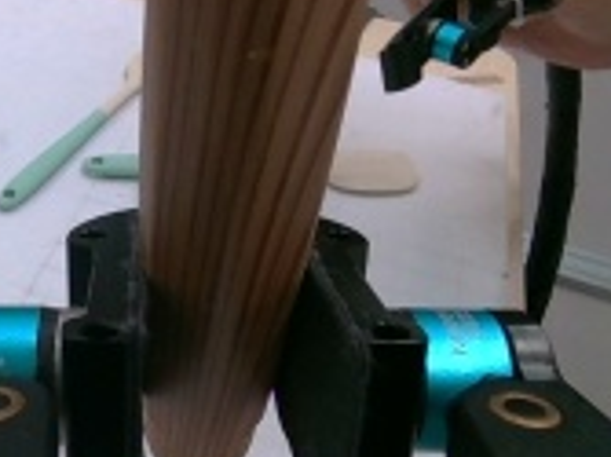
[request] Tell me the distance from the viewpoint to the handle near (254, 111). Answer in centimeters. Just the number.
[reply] 7.5
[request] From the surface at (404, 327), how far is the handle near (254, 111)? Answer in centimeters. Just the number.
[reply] 2.6
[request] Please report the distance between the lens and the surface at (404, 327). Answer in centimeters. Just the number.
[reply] 8.3
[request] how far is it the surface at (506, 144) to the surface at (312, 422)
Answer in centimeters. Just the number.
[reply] 51.5
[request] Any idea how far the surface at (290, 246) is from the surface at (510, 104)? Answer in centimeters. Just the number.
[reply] 56.1
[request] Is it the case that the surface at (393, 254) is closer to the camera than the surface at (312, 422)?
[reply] no
